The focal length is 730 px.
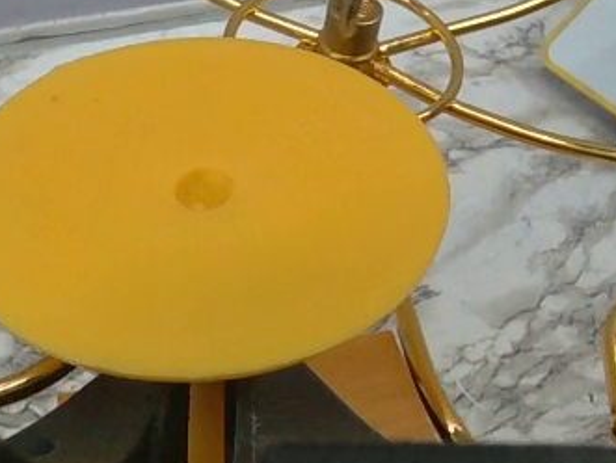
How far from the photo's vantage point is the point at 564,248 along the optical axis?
55.7 centimetres

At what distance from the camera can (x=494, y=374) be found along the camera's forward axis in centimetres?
48.6

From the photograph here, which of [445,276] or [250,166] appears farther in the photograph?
[445,276]

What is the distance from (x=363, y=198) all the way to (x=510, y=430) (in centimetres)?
40.1

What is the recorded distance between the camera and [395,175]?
0.346ft

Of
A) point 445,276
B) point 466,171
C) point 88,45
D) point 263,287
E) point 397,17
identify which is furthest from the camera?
point 397,17

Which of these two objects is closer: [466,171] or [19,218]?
[19,218]

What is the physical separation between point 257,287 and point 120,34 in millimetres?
610

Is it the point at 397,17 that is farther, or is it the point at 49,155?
the point at 397,17

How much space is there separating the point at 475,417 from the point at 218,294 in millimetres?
409

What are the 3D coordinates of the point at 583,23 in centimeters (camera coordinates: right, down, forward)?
(23.5, -17.9, 63.8)

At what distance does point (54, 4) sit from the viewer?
64.1 cm

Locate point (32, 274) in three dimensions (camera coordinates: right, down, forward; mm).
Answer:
(-35, 5, 90)

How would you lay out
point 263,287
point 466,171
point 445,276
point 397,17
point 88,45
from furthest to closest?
point 397,17 → point 88,45 → point 466,171 → point 445,276 → point 263,287

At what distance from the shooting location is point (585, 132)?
634 millimetres

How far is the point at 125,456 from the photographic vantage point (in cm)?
6.8

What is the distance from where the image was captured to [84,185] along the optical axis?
3.99 inches

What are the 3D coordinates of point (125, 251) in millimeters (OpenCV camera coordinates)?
(-24, 3, 94)

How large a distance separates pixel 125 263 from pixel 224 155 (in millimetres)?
24

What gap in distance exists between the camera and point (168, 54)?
0.404 ft

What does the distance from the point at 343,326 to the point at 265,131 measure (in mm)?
37

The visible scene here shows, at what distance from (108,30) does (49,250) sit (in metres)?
0.61

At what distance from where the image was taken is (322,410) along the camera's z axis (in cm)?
8.7
